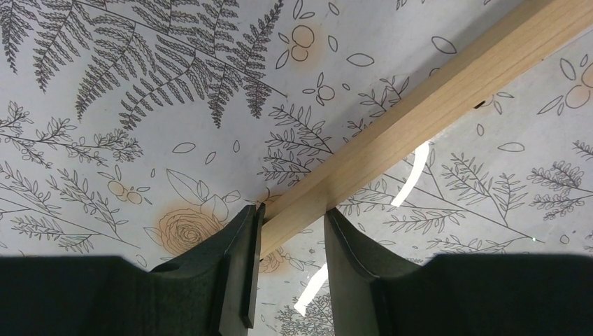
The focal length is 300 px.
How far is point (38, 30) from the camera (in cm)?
12.3
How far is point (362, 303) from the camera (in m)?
0.066
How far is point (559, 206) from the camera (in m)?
0.147
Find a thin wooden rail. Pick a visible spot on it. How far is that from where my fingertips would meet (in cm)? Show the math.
Where the fingertips would meet: pixel (293, 209), depth ≈ 14.9 cm
Thin wooden rail: pixel (544, 22), depth ≈ 9.7 cm
Ahead = object depth - fingertip depth = 9.7 - 14.9 = -5.2 cm
Right of the fingertips ≈ 8.3 cm
Down from the fingertips ≈ -6.7 cm
Distance = √(ahead² + right² + down²) = √((-5.2)² + 8.3² + (-6.7)²) = 11.9 cm
